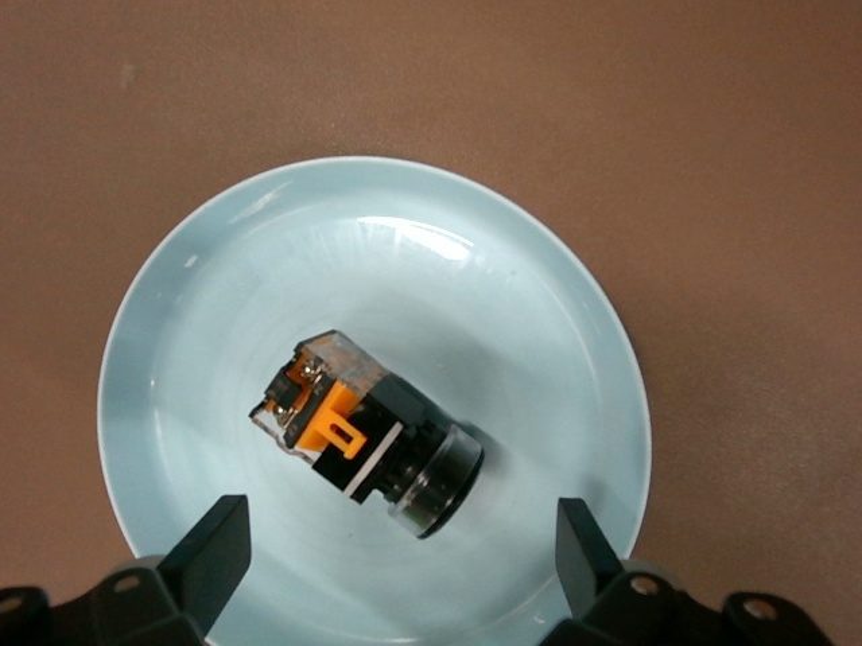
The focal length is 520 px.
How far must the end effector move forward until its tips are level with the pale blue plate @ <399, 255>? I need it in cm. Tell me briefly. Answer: Around 2 cm to go.
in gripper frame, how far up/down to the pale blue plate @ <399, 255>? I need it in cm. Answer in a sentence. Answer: Move 9 cm up.
